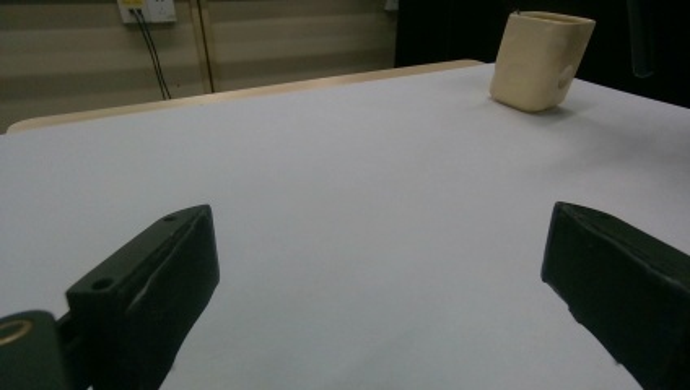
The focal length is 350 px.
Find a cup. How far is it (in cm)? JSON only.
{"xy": [544, 41], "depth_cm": 41.1}
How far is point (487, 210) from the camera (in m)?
0.278
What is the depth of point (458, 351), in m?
0.178
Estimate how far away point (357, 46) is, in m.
1.799
